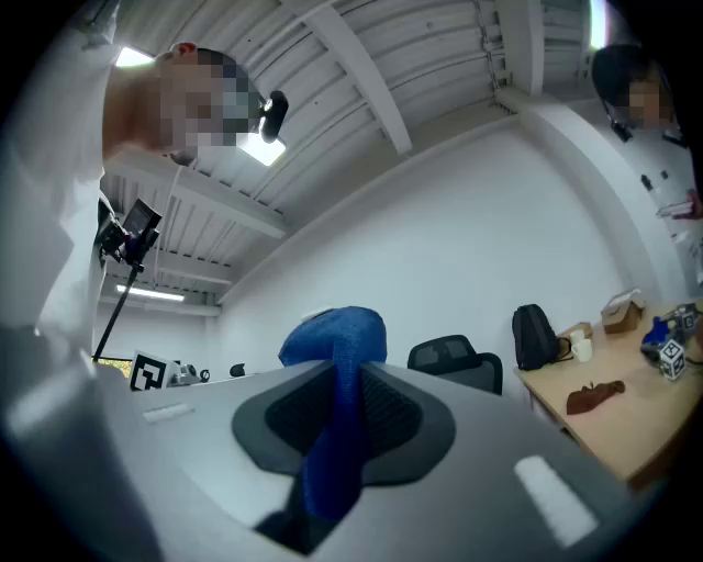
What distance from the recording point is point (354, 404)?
0.094 metres

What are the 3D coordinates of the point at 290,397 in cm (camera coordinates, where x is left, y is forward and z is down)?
(2.7, 6.0, 5.2)

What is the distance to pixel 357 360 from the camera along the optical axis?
0.103 m

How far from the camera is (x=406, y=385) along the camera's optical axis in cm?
6.6

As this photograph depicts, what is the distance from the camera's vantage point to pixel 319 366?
94 mm

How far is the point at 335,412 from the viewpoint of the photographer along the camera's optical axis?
0.308 ft

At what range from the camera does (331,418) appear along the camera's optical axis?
0.307 ft

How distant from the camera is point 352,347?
4.14 inches

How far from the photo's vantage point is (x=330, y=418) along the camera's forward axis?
3.69 inches

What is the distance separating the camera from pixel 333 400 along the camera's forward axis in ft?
0.314
